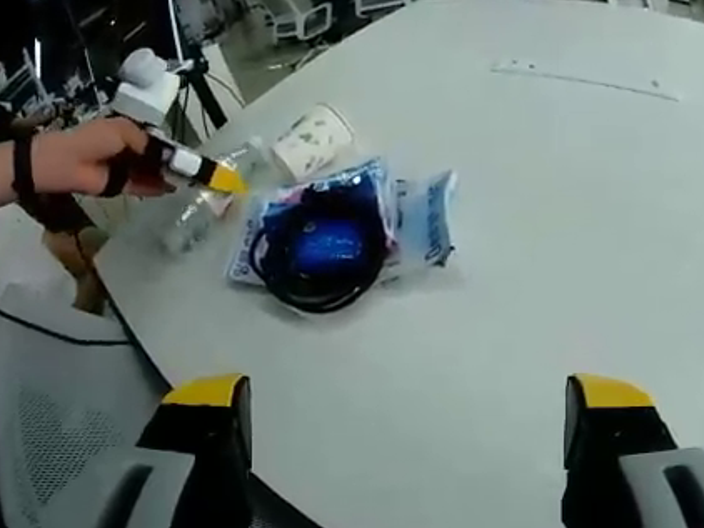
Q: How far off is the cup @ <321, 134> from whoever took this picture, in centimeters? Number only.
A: 36.2
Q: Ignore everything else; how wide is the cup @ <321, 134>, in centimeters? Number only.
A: 6.0
